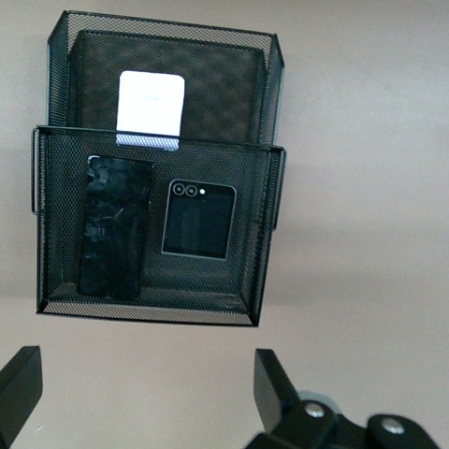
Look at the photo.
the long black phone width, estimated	7 centimetres
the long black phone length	15 centimetres
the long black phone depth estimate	39 centimetres
